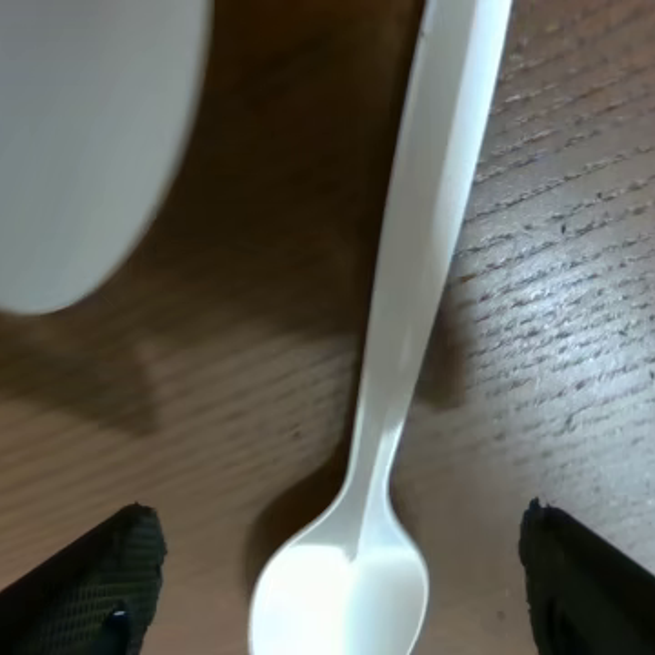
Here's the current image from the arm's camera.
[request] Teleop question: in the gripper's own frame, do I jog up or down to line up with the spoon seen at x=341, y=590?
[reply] down
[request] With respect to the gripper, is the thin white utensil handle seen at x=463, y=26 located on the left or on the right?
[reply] right
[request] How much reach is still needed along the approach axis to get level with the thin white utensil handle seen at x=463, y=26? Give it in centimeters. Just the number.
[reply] 1.1
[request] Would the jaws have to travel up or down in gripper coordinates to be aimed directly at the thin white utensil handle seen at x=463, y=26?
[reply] up
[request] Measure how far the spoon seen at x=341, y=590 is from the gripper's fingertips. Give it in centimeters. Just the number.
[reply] 2.9
